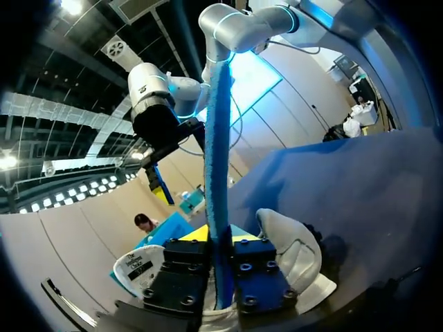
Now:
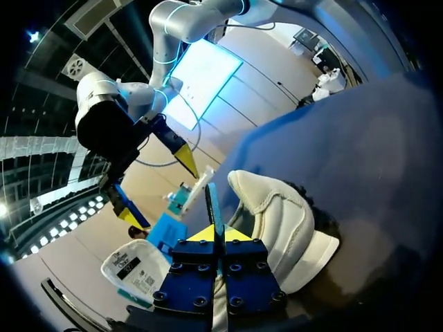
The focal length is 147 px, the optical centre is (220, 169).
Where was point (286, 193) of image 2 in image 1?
[306, 239]
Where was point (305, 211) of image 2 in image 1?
[316, 257]
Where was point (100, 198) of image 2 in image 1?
[114, 178]
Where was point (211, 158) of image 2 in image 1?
[233, 168]
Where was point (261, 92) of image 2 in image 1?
[295, 112]
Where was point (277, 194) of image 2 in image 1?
[298, 239]
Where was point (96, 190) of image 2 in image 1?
[112, 170]
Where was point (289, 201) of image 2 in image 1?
[306, 246]
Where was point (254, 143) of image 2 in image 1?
[280, 166]
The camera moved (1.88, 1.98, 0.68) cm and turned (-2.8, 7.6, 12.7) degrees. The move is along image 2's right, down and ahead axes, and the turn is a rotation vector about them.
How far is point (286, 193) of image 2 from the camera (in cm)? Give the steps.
Same point in image 1: (306, 239)
Lens distortion: too large to triangulate
Depth by eye ≈ 10.7 cm
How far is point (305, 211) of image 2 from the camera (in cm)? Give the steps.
Same point in image 1: (316, 257)
Lens distortion: too large to triangulate
Depth by eye ≈ 10.3 cm
